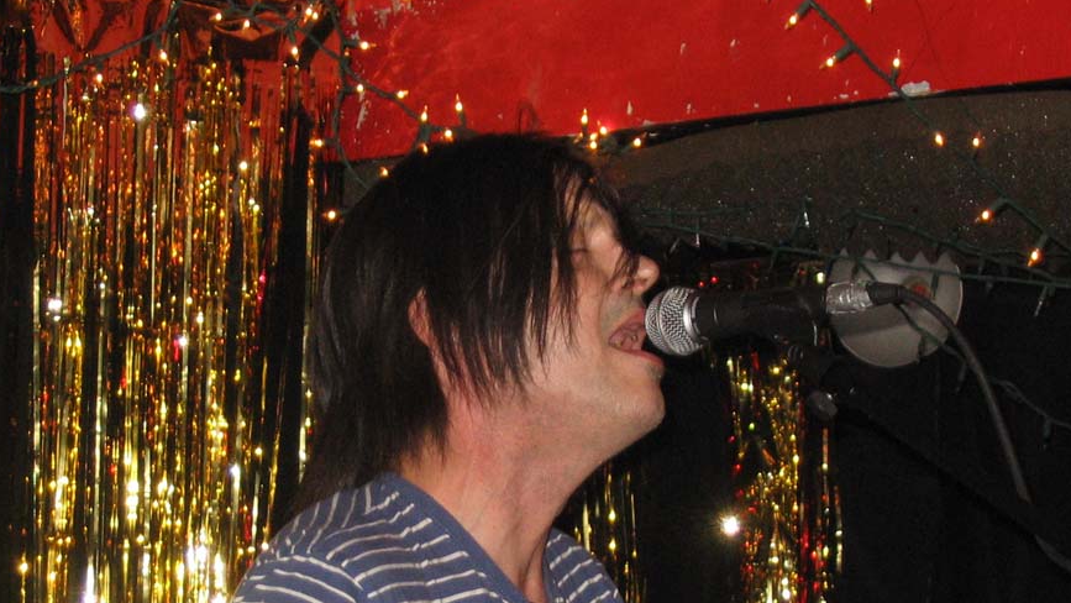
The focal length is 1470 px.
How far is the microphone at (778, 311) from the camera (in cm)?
165.9
